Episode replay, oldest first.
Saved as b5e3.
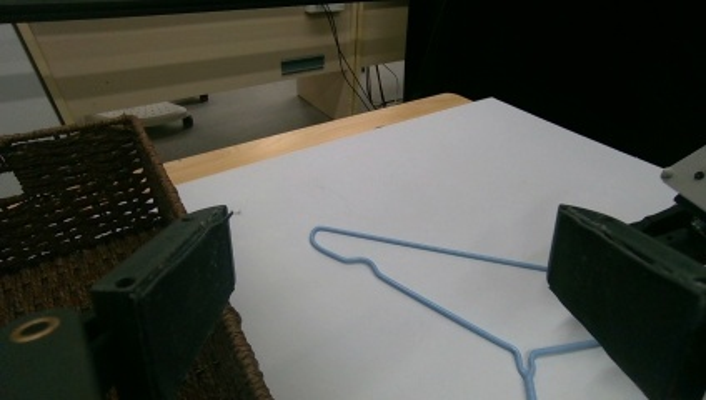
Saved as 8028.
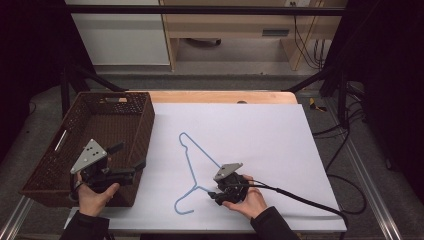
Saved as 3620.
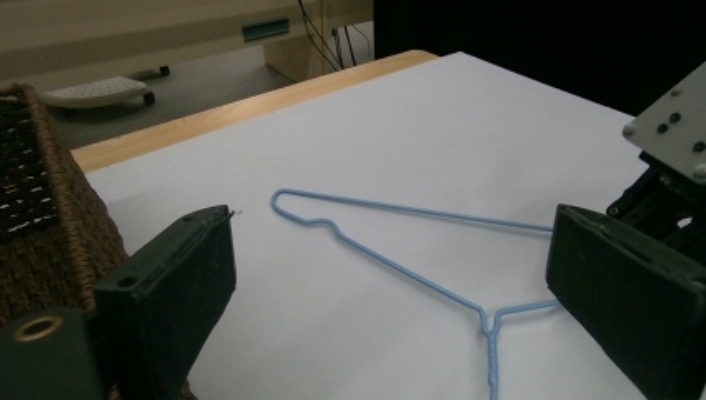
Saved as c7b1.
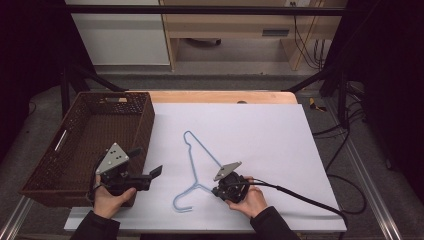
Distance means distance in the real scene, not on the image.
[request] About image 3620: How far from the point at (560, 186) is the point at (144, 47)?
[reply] 140.2 centimeters
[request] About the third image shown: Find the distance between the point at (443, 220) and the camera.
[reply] 33.6 centimeters
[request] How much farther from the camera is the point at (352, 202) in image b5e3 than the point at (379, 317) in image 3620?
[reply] 16.2 centimeters
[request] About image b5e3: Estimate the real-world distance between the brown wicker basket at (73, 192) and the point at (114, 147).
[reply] 5.2 centimeters
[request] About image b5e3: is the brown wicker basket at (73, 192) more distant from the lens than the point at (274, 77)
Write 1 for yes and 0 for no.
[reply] 0
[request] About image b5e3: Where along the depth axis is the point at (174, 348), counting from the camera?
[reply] 6.8 centimeters
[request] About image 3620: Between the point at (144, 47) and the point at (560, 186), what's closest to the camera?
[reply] the point at (560, 186)
